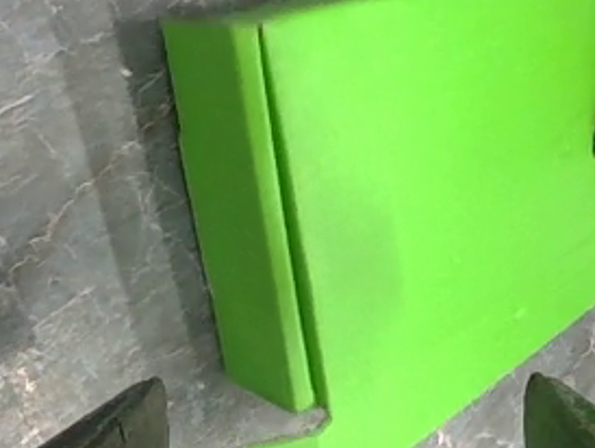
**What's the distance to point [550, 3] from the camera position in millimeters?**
207 millimeters

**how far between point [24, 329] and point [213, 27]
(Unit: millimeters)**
66 millimeters

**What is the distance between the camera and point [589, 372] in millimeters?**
306 millimeters

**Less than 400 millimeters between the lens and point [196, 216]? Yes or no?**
yes

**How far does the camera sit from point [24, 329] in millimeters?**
162 millimeters

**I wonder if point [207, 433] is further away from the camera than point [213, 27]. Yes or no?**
yes

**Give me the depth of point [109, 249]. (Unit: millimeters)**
171 millimeters

